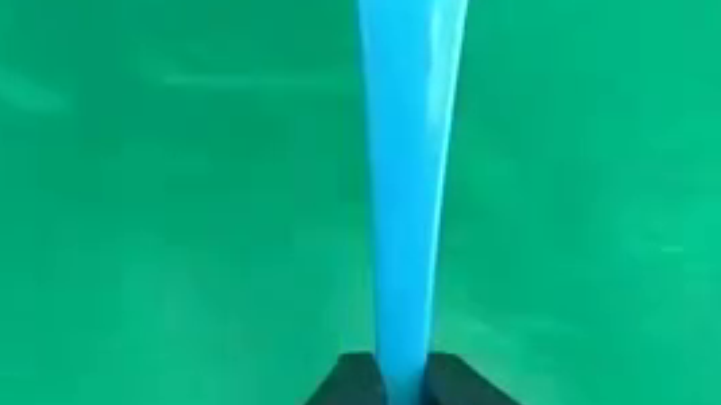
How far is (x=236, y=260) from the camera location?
0.151m

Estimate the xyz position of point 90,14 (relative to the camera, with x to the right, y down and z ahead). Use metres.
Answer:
(-0.042, -0.029, 0.137)

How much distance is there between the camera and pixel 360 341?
0.513ft

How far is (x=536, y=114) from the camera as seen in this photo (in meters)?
0.152

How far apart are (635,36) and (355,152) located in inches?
2.01

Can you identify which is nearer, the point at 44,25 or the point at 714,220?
the point at 44,25

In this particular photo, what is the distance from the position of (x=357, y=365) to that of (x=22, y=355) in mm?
76

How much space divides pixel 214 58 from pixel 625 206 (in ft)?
0.249

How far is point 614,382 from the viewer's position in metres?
0.167

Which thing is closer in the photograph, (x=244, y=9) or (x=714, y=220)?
(x=244, y=9)

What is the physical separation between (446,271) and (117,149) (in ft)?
0.198

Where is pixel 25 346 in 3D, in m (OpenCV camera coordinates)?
(-0.058, 0.025, 0.149)

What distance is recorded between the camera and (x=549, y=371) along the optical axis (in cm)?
16.4

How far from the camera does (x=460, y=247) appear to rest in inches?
6.13

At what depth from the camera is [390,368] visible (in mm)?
108

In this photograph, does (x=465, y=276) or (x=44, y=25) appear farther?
(x=465, y=276)

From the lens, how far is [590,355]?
0.165 m
